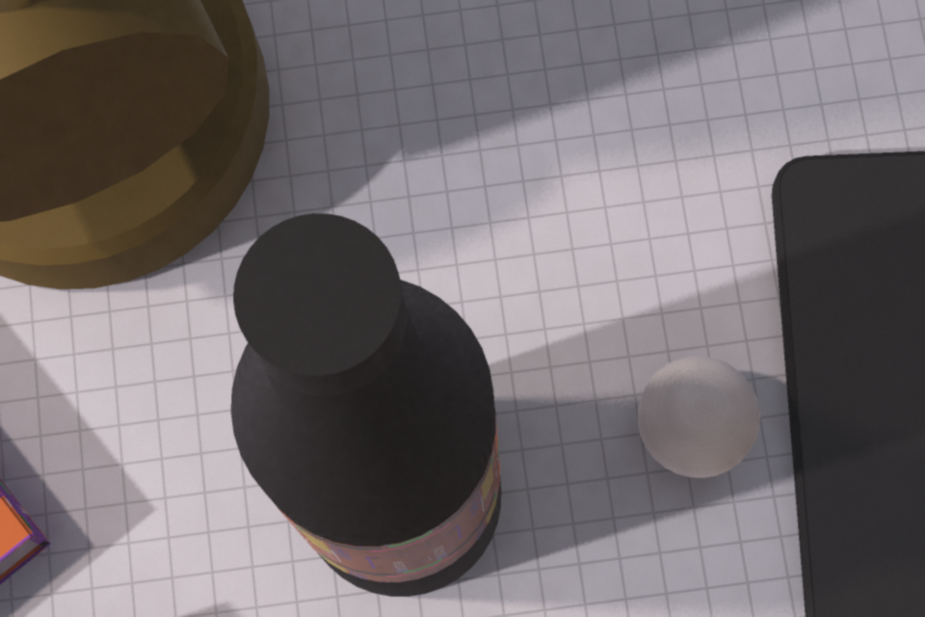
How far away does the bottle at (x=364, y=408) sit from the point where this was shot?
(A) 0.579 meters
(B) 0.353 meters
Answer: B
Work out how far the ball at (x=699, y=416) is from the camera's viewpoint.
(A) 0.515 meters
(B) 0.763 meters
Answer: A
What's the distance from my viewpoint to the surface at (x=885, y=174)?
(A) 0.560 meters
(B) 1.094 meters
Answer: A
Could you estimate how far the surface at (x=488, y=15) is from the camera?
(A) 0.273 meters
(B) 0.587 meters
Answer: B
What is the true 3D distance from the bottle at (x=364, y=408) to the ball at (x=699, y=416)?
(A) 0.183 meters
(B) 0.347 meters
(C) 0.656 meters
(D) 1.240 meters
Answer: A
Where along the depth axis is the surface at (x=921, y=213), counting from the camera?
(A) 0.182 meters
(B) 0.318 meters
(C) 0.556 meters
Answer: C
